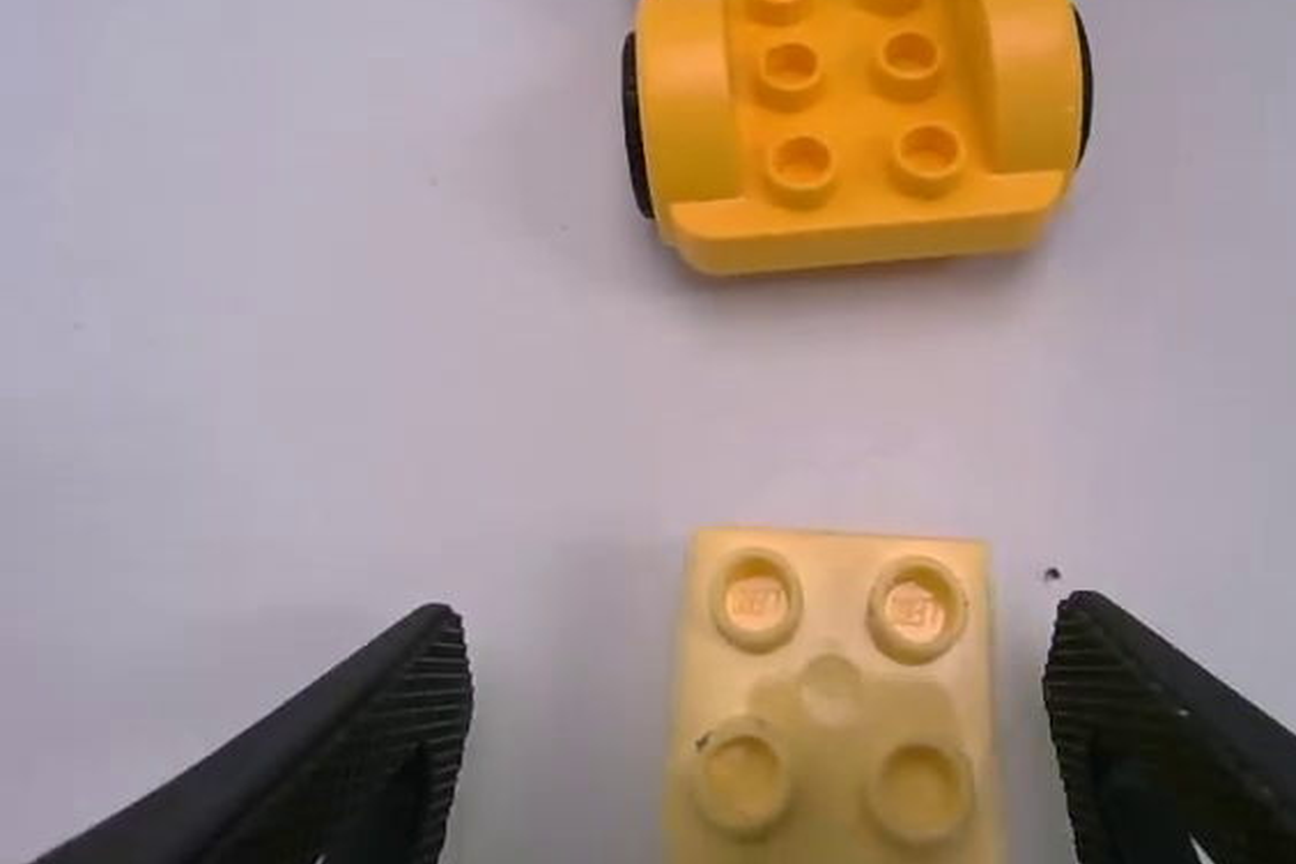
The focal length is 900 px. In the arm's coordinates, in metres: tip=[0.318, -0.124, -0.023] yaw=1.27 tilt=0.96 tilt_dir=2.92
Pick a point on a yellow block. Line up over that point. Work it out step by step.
Yellow block: at (835, 715)
Where the gripper would land: (759, 649)
Error right in the picture ≈ 0.007 m
Error up in the picture ≈ -0.007 m
Picture right, in the arm's axes = (cos(yaw), sin(yaw)) = (cos(1.27), sin(1.27)) = (0.296, 0.955)
Picture up, in the arm's axes = (-sin(yaw), cos(yaw)) = (-0.955, 0.296)
Move = error right × picture right + error up × picture up = 0.007 × (0.296, 0.955) + (-0.007) × (-0.955, 0.296) = (0.009, 0.005) m
Goal = tip + move = (0.318, -0.124) + (0.009, 0.005) = (0.327, -0.119) m
Length of the move = √(0.009² + 0.005²) = 0.010 m
Lined up before the move (within 0.02 m)? 0.010 < 0.02, so yes
